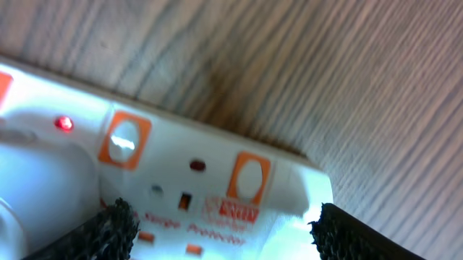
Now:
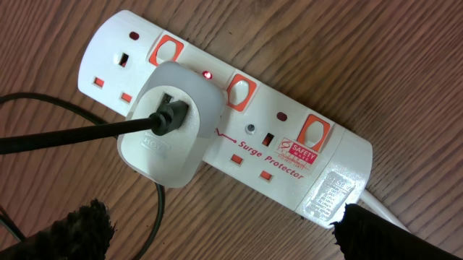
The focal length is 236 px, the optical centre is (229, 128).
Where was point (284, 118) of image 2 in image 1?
[202, 166]
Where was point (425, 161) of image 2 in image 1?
[391, 174]
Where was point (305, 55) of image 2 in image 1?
[221, 64]
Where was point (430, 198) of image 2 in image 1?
[402, 215]
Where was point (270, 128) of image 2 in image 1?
[185, 185]
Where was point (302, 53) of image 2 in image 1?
[217, 61]
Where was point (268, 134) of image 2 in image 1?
[184, 194]
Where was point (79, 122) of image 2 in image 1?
out of view
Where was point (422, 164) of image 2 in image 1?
[389, 177]
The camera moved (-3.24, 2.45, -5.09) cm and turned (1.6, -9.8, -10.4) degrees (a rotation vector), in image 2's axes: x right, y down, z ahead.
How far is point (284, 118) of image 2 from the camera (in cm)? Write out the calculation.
Match in image 1: (202, 166)
Lens distortion: small
With the camera's turn undone = (202, 166) rotated by (-1.6, 9.8, 10.4) degrees = (235, 171)
Disparity in y = 171 - 118 = 53 px
Pixels from centre = 171 - 128 = 43 px
Depth = (focal length * move down - pixels from centre * move ahead) / disparity = (236 * 2.45 - 43 * (-5.09)) / 53 = (578.2 - (-218.87)) / 53 = 797.07 / 53 = 15.0 cm
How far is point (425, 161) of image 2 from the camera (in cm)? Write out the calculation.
Match in image 1: (391, 174)
Lens distortion: small
With the camera's turn undone = (391, 174) rotated by (-1.6, 9.8, 10.4) degrees = (446, 225)
Disparity in y = 225 - 161 = 64 px
Pixels from centre = 225 - 128 = 97 px
Depth = (focal length * move down - pixels from centre * move ahead) / disparity = (236 * 2.45 - 97 * (-5.09)) / 64 = (578.2 - (-493.73)) / 64 = 1071.93 / 64 = 16.7 cm
